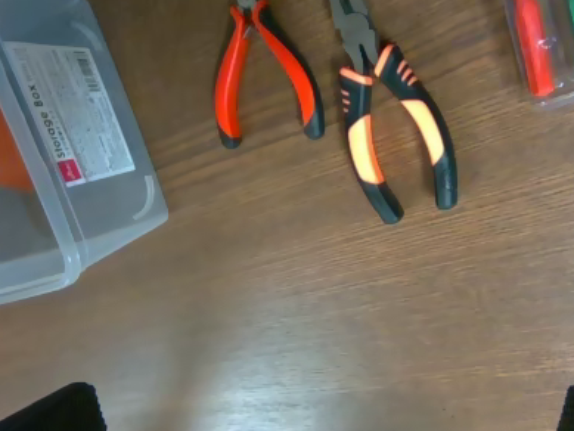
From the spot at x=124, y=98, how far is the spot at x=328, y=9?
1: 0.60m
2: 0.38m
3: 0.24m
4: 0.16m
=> 4
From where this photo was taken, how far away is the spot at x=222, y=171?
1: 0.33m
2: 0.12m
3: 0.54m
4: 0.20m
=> 1
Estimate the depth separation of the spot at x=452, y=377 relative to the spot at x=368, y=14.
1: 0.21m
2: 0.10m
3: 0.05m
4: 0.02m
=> 3
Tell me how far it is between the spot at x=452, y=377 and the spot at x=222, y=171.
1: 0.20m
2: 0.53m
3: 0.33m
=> 1
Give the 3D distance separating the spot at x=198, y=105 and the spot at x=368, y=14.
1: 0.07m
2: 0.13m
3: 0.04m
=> 2
